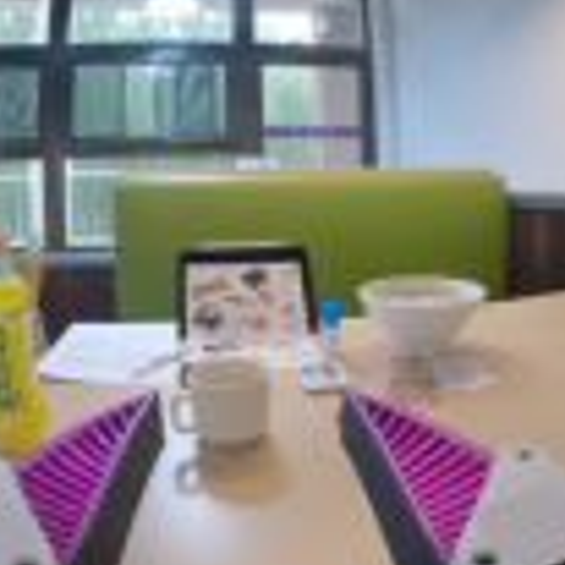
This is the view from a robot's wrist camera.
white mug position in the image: (222,403)
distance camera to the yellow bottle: 42.6 cm
